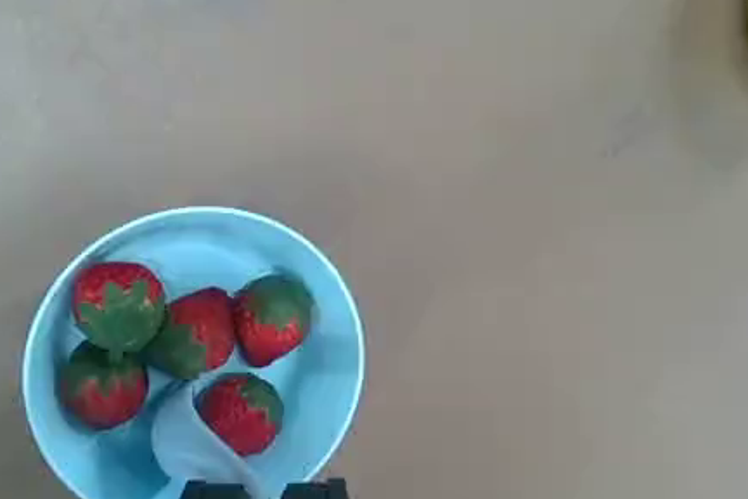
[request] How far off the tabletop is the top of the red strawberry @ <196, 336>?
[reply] 0.039 m
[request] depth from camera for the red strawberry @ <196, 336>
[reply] 0.241 m
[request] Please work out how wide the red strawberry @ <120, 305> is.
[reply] 0.030 m
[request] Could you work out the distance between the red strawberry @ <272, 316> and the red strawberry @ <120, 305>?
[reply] 0.056 m
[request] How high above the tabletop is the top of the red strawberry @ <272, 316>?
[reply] 0.037 m
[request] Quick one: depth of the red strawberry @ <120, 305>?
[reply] 0.227 m
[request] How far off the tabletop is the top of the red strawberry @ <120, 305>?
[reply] 0.040 m
